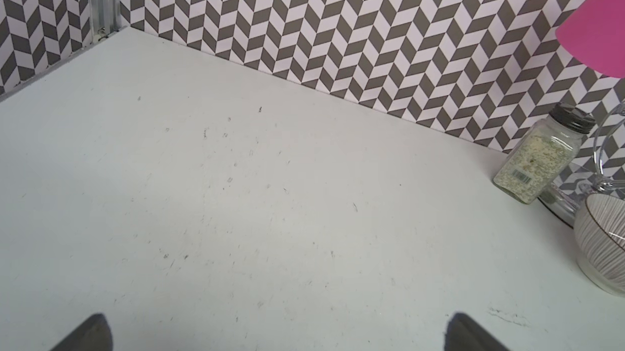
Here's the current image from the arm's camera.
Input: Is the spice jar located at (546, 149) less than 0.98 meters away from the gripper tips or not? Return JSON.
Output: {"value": true}
